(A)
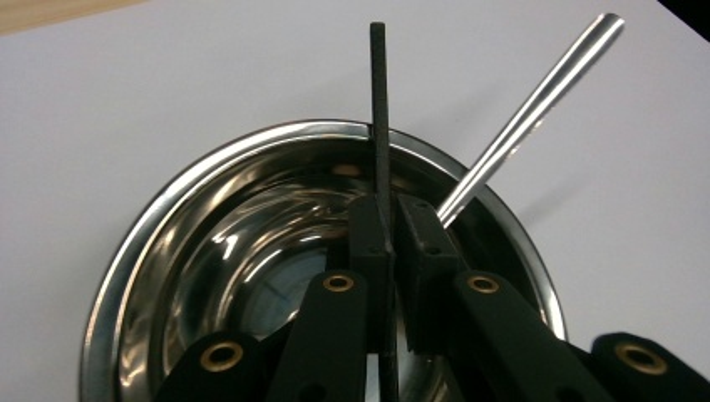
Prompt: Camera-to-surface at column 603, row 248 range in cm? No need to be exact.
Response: 20

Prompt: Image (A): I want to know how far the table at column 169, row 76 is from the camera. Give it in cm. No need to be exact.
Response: 18

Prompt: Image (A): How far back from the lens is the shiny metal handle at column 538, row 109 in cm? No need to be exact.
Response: 13

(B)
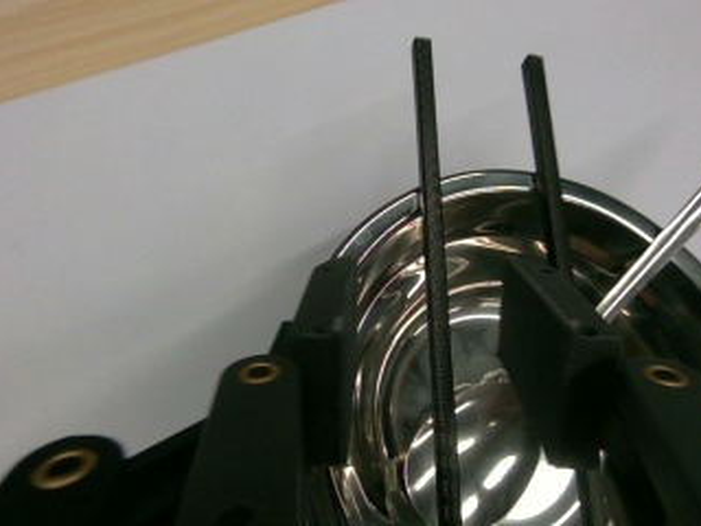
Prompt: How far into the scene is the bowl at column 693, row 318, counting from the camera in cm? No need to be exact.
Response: 14

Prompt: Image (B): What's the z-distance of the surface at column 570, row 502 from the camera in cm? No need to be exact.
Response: 14

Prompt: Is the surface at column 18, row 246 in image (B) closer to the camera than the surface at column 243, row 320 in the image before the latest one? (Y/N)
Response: N

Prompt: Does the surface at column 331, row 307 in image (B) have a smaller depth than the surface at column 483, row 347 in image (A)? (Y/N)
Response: N

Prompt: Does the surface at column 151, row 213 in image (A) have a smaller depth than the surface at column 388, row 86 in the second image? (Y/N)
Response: Y

